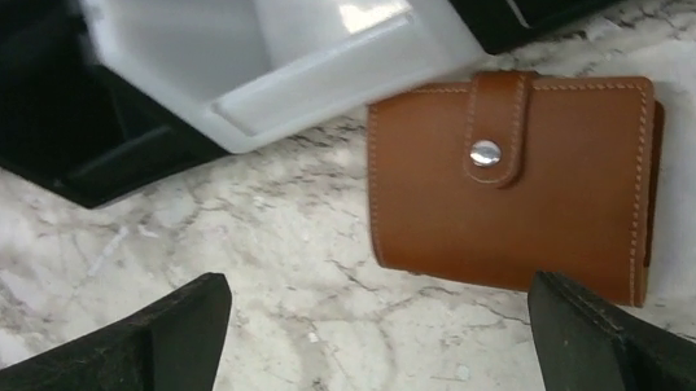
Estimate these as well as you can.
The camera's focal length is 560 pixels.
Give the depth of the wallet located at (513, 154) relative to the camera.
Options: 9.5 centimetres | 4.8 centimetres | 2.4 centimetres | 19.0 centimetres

19.0 centimetres

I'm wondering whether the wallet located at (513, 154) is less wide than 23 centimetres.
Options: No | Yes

Yes

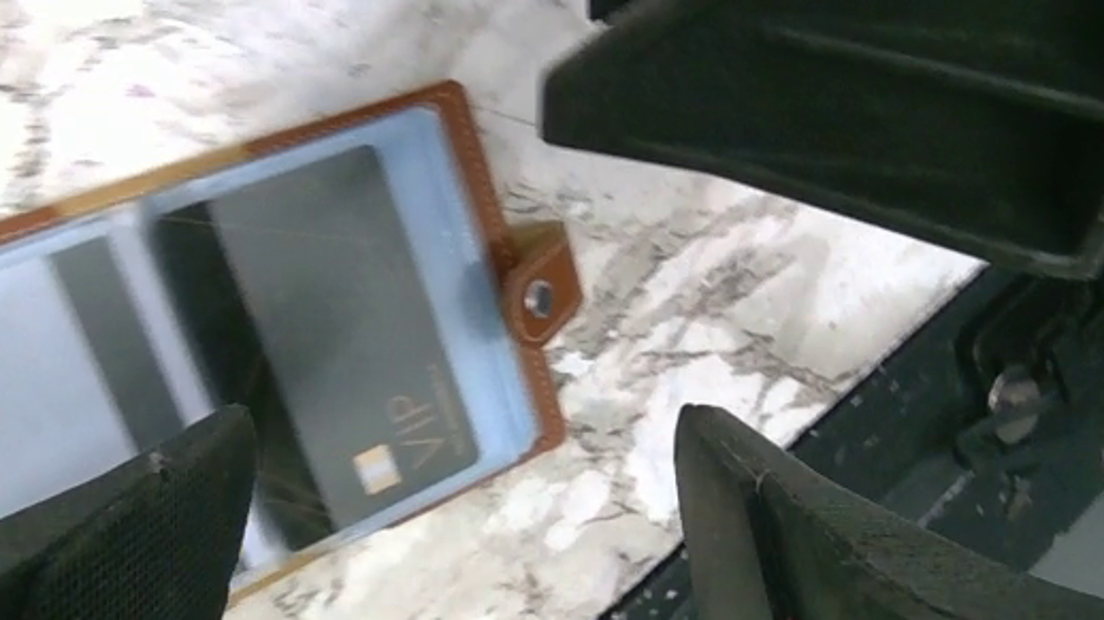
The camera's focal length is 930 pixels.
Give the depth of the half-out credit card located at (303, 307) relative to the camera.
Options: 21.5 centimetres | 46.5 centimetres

21.5 centimetres

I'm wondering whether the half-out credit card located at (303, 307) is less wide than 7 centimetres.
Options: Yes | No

Yes

